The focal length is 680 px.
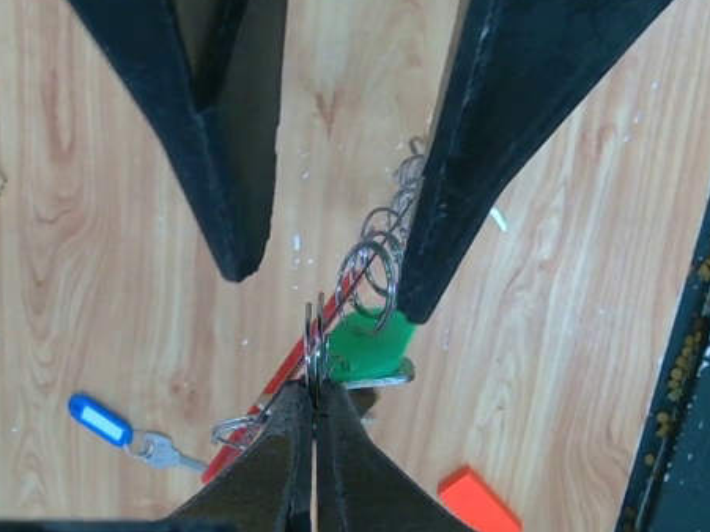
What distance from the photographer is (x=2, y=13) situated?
1.282 feet

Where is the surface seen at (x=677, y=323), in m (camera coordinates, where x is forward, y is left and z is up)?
(0.383, -0.178, -0.032)

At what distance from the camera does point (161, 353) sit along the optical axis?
423 mm

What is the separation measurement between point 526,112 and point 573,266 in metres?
0.316

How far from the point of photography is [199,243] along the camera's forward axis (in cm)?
40.4

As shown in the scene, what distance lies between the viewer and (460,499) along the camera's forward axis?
404mm

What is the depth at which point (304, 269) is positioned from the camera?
1.306 ft

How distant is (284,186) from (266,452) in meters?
0.302

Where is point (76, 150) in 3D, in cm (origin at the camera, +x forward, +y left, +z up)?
(40.2, 16.6, 6.9)

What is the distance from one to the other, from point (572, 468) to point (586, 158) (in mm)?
179

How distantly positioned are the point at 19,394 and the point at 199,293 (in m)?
0.153

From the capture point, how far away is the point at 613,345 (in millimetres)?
383

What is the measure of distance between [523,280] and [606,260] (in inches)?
1.76

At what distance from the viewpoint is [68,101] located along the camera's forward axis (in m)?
0.396

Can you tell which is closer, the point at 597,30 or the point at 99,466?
the point at 597,30

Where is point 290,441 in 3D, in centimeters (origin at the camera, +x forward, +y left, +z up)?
(10.3, 1.0, -2.7)

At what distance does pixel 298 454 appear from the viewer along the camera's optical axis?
0.324ft

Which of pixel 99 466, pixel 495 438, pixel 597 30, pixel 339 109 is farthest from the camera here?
pixel 99 466

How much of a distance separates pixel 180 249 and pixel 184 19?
1.129 ft

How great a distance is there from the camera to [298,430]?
108 millimetres

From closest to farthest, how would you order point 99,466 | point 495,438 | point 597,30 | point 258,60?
1. point 597,30
2. point 258,60
3. point 495,438
4. point 99,466

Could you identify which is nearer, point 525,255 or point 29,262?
point 525,255

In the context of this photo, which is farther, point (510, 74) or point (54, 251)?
point (54, 251)
